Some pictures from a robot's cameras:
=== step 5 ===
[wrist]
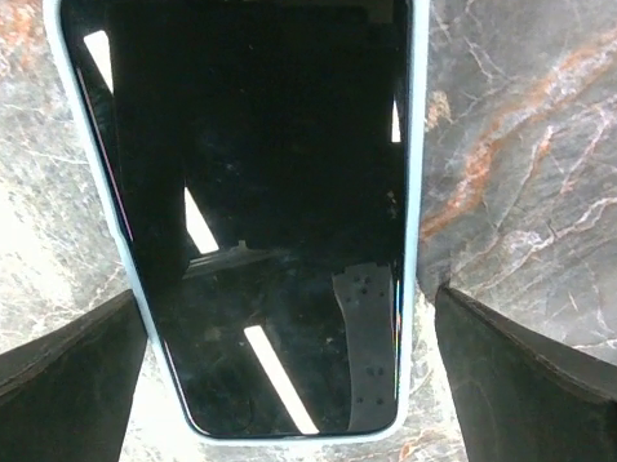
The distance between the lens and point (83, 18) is 9.8 cm.
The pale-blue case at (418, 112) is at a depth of 10.9 cm.
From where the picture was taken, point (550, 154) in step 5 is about 12.7 cm away.
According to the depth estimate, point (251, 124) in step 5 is 11.0 cm from the camera.
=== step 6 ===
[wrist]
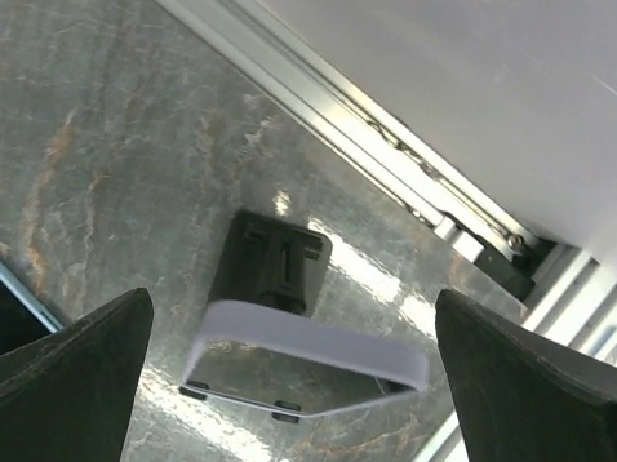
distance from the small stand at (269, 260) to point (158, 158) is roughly 9.8 cm
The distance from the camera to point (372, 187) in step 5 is 11.9 cm.
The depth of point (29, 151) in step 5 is 12.5 cm.
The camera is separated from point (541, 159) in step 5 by 12.8 cm.
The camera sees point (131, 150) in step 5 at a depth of 11.3 cm.
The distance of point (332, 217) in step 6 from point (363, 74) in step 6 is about 9.9 cm.
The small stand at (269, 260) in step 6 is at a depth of 32.6 cm.
